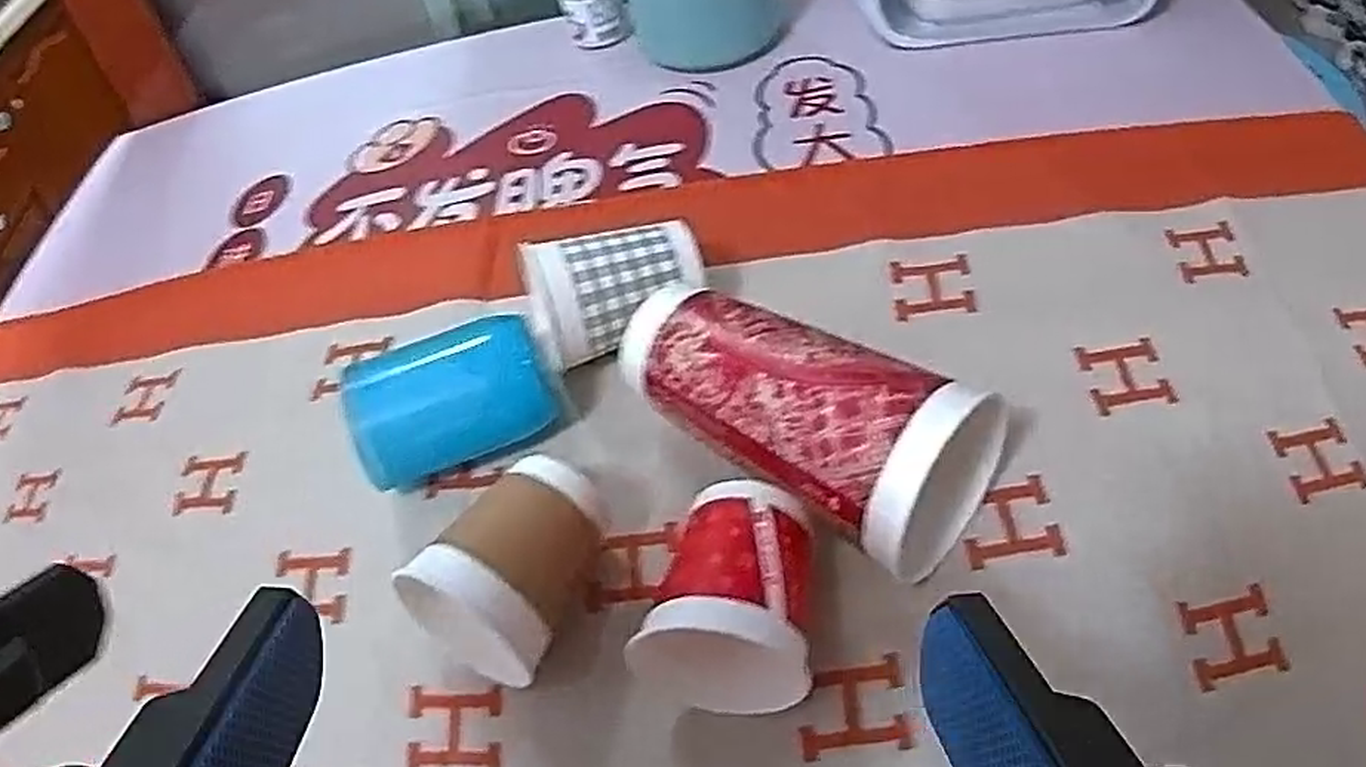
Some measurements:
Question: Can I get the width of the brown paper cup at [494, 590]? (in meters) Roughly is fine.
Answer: My estimate is 0.06 meters.

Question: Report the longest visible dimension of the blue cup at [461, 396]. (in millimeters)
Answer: Estimated 106 millimeters.

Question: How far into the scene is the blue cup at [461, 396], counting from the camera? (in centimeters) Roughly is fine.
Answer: That's 46 centimeters.

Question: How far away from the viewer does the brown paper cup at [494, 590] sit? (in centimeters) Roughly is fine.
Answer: Close to 37 centimeters.

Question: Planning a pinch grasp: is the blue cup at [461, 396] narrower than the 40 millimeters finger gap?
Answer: no

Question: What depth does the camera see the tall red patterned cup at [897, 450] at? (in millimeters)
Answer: It's about 343 millimeters away.

